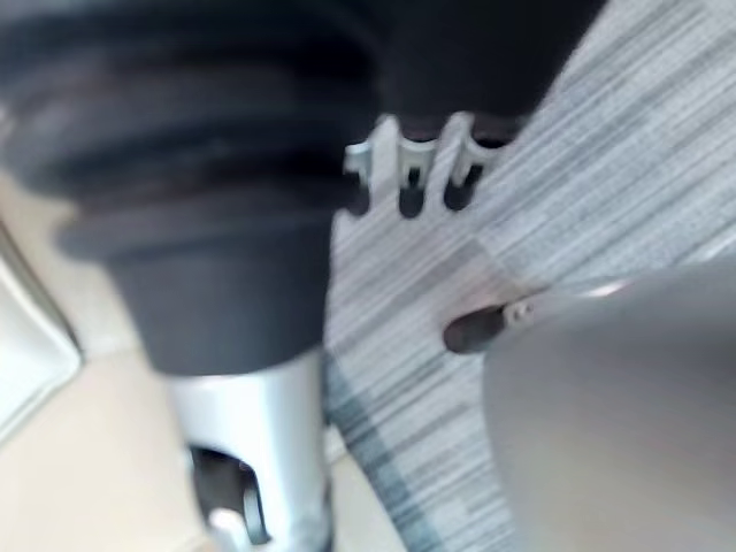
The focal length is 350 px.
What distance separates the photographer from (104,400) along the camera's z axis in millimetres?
288

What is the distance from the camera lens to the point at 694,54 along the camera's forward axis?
1.556 ft

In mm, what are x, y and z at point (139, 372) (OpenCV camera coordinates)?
(-199, 75, 317)

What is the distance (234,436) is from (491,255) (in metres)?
0.520

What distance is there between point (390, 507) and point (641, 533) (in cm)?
46.7

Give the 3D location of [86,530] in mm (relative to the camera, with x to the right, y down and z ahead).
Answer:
(-195, 173, 245)

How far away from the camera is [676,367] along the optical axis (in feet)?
0.417

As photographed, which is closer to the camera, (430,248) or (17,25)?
(17,25)

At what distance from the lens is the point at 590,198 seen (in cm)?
49.1

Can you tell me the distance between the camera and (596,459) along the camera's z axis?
0.141 meters

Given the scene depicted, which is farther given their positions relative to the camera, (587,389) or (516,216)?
(516,216)

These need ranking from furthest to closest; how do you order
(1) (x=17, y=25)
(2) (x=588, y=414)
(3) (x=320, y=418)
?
(2) (x=588, y=414)
(3) (x=320, y=418)
(1) (x=17, y=25)

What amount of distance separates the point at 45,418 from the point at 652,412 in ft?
1.266

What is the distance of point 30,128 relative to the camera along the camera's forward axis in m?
0.041

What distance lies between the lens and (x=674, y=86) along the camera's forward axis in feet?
1.565

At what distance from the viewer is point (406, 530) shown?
50.7cm

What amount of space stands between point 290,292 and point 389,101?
0.152 feet

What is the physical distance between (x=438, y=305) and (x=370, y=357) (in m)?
0.136

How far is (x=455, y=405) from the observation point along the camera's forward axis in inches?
19.98

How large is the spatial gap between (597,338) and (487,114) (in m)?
0.138

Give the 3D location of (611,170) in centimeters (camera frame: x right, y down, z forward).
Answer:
(35.6, -16.7, 48.8)

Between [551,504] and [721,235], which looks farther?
[721,235]

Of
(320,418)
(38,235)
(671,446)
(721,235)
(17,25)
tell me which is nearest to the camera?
(17,25)
